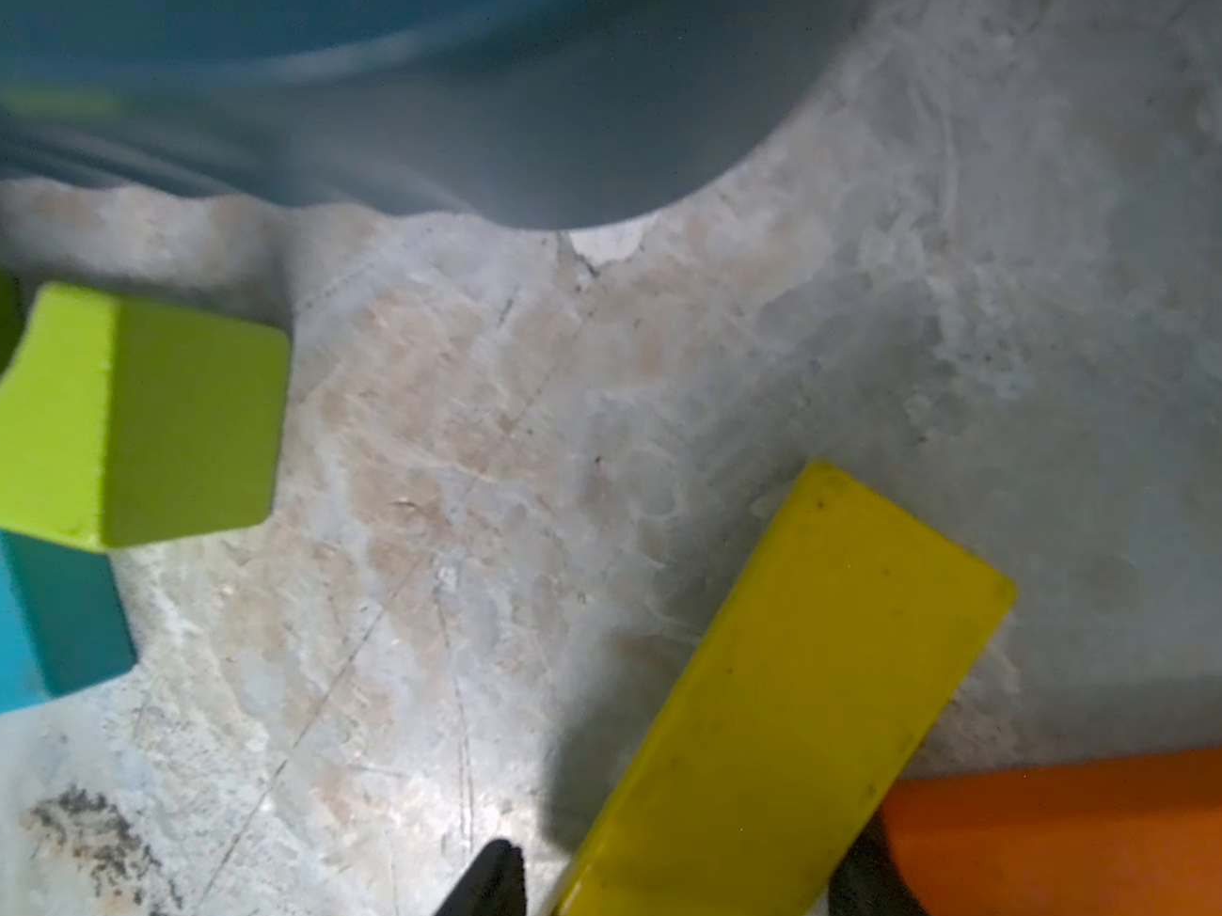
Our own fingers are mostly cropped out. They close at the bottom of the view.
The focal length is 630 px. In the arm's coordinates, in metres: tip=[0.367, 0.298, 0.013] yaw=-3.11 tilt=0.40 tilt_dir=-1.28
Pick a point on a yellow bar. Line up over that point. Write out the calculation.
Yellow bar: pixel (780, 733)
Where the gripper would land: (659, 873)
Offset right in the picture ≈ 0.018 m
Offset up in the picture ≈ 0.023 m
Picture right, in the arm's axes = (cos(yaw), sin(yaw)) = (cos(-3.11), sin(-3.11)) = (-1.000, -0.032)
Picture up, in the arm's axes = (-sin(yaw), cos(yaw)) = (0.032, -1.000)
Move = offset right · picture right + offset up · picture up = 0.018 · (-1.000, -0.032) + 0.023 · (0.032, -1.000) = (-0.017, -0.024) m
New position = tip + move = (0.367, 0.298) + (-0.017, -0.024) = (0.350, 0.274) m
Length of the move = √((-0.017)² + (-0.024)²) = 0.029 m
Lined up before moving (within 0.02 m)? 0.029 ≥ 0.02, so no
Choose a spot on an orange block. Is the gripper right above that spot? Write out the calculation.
Orange block: pixel (1209, 880)
Where the gripper would land: (659, 873)
Offset right in the picture ≈ 0.071 m
Offset up in the picture ≈ 0.008 m
Picture right, in the arm's axes = (cos(yaw), sin(yaw)) = (cos(-3.11), sin(-3.11)) = (-1.000, -0.032)
Picture up, in the arm's axes = (-sin(yaw), cos(yaw)) = (0.032, -1.000)
Move = offset right · picture right + offset up · picture up = 0.071 · (-1.000, -0.032) + 0.008 · (0.032, -1.000) = (-0.071, -0.010) m
New position = tip + move = (0.367, 0.298) + (-0.071, -0.010) = (0.296, 0.288) m
Length of the move = √((-0.071)² + (-0.010)²) = 0.072 m
Lined up (within 0.02 m)? 0.072 ≥ 0.02, so no
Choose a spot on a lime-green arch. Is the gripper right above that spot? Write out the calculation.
Lime-green arch: pixel (20, 411)
Where the gripper would land: (659, 873)
Offset right in the picture ≈ -0.076 m
Offset up in the picture ≈ 0.062 m
Picture right, in the arm's axes = (cos(yaw), sin(yaw)) = (cos(-3.11), sin(-3.11)) = (-1.000, -0.032)
Picture up, in the arm's axes = (-sin(yaw), cos(yaw)) = (0.032, -1.000)
Move = offset right · picture right + offset up · picture up = -0.076 · (-1.000, -0.032) + 0.062 · (0.032, -1.000) = (0.078, -0.060) m
New position = tip + move = (0.367, 0.298) + (0.078, -0.060) = (0.445, 0.238) m
Length of the move = √(0.078² + (-0.060)²) = 0.098 m
Lined up (within 0.02 m)? 0.098 ≥ 0.02, so no
